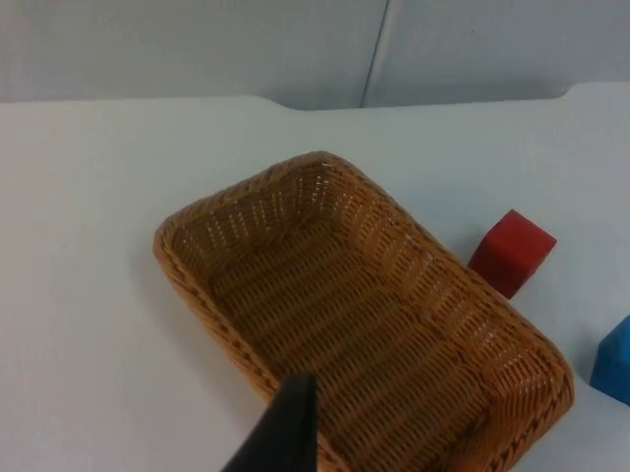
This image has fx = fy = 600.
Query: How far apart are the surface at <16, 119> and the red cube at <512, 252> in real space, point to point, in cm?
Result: Taking depth into account, the surface at <16, 119> and the red cube at <512, 252> are 48.6 cm apart.
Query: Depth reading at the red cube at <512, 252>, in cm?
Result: Measured from the camera, the red cube at <512, 252> is 52.5 cm away.
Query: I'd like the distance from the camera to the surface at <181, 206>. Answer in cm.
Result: From the lens, the surface at <181, 206> is about 56.2 cm away.
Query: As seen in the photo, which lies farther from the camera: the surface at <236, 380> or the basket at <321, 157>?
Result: Of the surface at <236, 380> and the basket at <321, 157>, the more distant from the viewpoint is the basket at <321, 157>.
